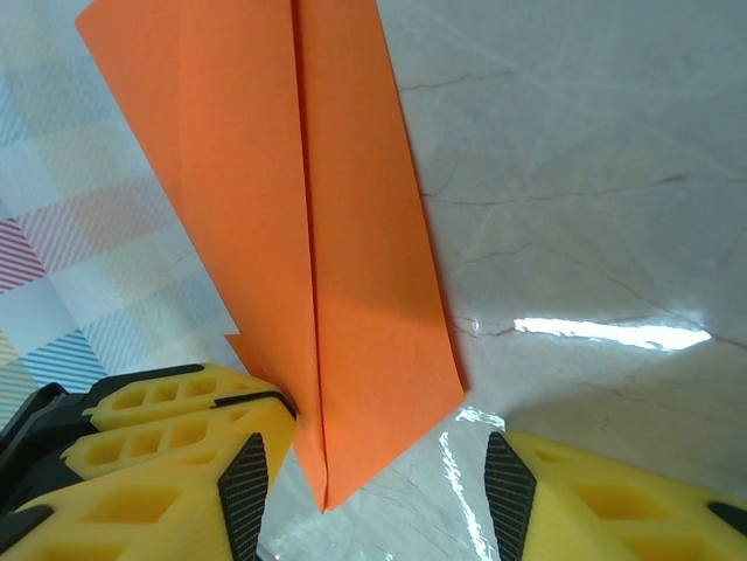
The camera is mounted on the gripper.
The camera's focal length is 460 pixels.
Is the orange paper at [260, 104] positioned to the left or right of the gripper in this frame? left
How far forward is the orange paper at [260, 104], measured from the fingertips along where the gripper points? 0.034 meters
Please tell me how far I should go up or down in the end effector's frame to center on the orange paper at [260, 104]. 0.064 meters up
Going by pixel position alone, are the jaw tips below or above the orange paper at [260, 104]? below
